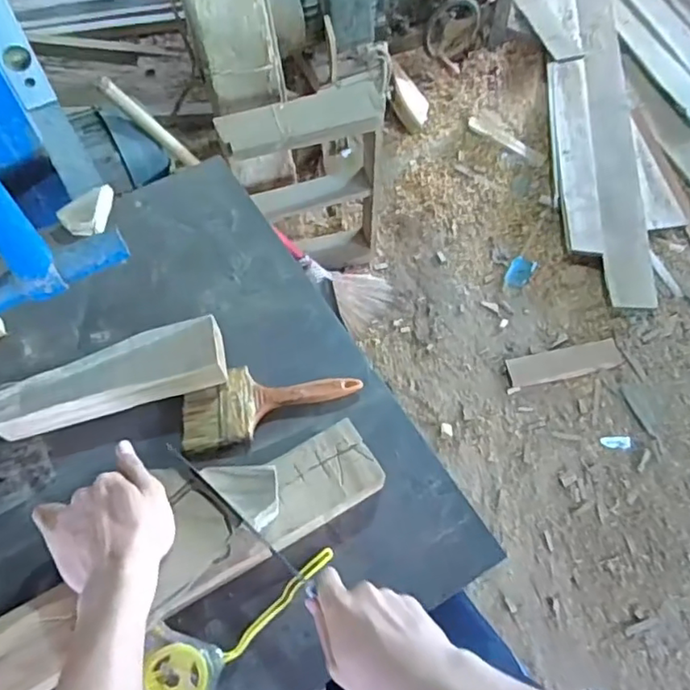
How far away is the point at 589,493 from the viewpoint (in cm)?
136.1

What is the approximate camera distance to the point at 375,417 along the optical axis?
0.626 metres

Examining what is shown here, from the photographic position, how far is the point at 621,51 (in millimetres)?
2079

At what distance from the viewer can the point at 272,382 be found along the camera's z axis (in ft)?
2.188

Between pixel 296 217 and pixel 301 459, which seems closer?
pixel 301 459

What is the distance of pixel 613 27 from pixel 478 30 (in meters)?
0.574

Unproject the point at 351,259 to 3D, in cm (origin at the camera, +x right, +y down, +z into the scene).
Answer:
(2.0, -24.7, 170.0)

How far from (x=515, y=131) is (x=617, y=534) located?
131.2cm

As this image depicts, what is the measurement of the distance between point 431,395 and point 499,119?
1055mm

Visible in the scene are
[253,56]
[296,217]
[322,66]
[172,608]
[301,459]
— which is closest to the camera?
[172,608]

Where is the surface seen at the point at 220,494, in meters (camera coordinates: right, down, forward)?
(-0.111, 0.133, 0.527)

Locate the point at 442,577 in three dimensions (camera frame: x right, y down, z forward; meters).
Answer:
(0.089, 0.213, 0.541)

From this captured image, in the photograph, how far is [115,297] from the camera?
0.723 m

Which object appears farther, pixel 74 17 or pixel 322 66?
pixel 74 17

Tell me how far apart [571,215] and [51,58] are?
6.346ft

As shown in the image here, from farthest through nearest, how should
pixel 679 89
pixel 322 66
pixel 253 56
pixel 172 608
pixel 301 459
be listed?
pixel 679 89, pixel 322 66, pixel 253 56, pixel 301 459, pixel 172 608

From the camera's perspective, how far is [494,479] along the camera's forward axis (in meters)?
1.378

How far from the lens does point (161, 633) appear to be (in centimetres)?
51.0

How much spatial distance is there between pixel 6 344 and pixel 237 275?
0.919 feet

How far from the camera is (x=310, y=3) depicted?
1392mm

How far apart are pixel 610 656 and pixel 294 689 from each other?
0.935m

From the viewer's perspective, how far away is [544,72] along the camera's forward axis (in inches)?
80.62

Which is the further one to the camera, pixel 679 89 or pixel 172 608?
pixel 679 89
